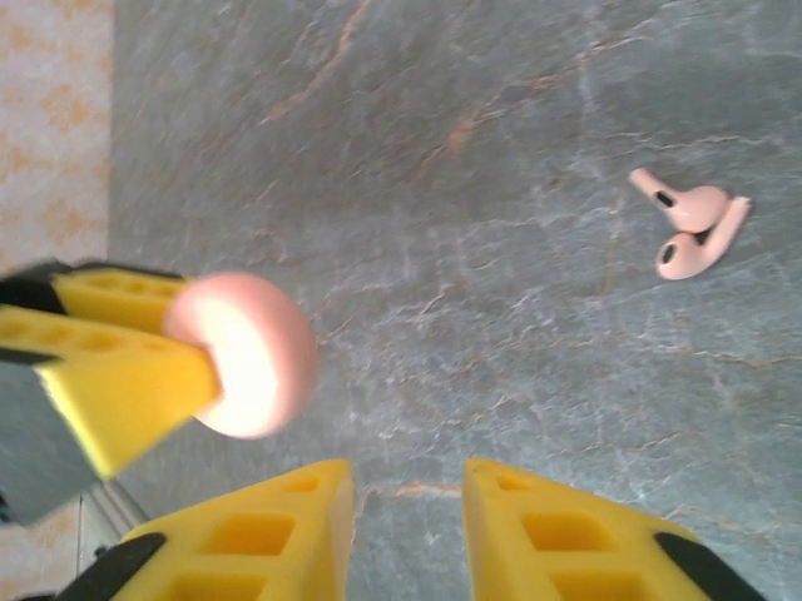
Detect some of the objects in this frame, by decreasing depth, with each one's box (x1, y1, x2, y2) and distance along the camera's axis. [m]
white wireless earbud: [657, 197, 751, 280], 0.154 m
white wireless earbud: [629, 168, 729, 233], 0.152 m

